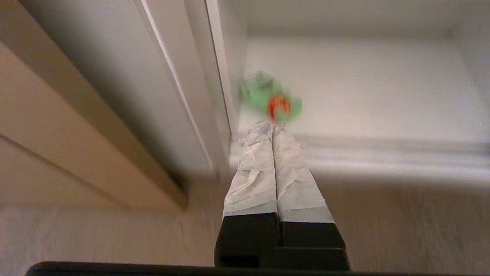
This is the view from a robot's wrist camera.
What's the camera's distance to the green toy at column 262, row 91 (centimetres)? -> 73.5 cm
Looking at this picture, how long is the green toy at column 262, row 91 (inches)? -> 6.9 in
